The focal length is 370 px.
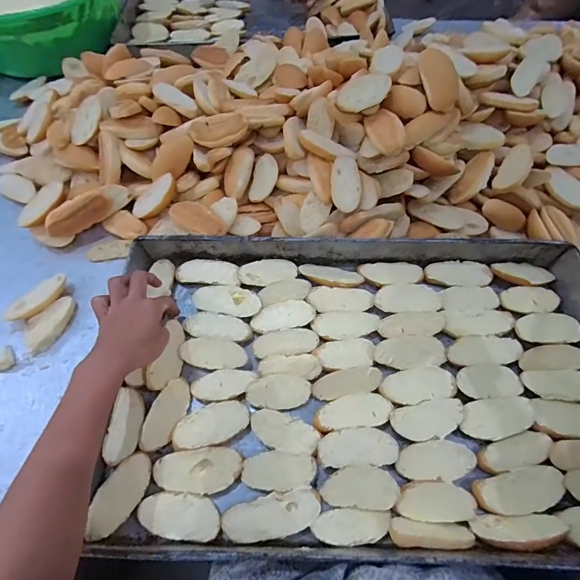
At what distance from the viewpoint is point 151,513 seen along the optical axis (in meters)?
0.39

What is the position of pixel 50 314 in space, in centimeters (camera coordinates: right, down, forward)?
(-33.2, 3.4, 51.3)

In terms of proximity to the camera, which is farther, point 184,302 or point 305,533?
point 184,302

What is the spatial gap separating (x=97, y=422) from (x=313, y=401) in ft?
0.81

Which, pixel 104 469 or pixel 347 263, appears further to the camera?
pixel 347 263

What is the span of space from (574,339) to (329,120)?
17.71 inches

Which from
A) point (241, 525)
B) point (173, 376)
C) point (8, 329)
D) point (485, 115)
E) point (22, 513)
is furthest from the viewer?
point (485, 115)

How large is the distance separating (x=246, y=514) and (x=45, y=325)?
0.36 metres

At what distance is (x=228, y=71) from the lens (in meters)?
0.70

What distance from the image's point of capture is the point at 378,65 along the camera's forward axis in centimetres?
54.6

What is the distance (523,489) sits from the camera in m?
0.41

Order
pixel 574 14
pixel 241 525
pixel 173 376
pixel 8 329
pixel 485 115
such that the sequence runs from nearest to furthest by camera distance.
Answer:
pixel 241 525
pixel 173 376
pixel 8 329
pixel 485 115
pixel 574 14

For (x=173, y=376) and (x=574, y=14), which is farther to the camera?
(x=574, y=14)

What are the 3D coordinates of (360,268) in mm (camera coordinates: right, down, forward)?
(104, -31, 543)

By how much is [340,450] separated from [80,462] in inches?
10.32

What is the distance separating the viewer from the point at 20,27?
2.305 ft

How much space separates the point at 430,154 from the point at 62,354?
58.6 centimetres

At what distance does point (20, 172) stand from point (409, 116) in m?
0.63

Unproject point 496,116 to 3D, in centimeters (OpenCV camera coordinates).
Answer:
(34.1, -28.6, 60.8)

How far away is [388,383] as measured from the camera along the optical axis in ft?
1.54

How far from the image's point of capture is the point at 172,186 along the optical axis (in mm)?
559

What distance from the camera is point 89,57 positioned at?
2.406 feet

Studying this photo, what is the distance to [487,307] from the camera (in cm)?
51.9
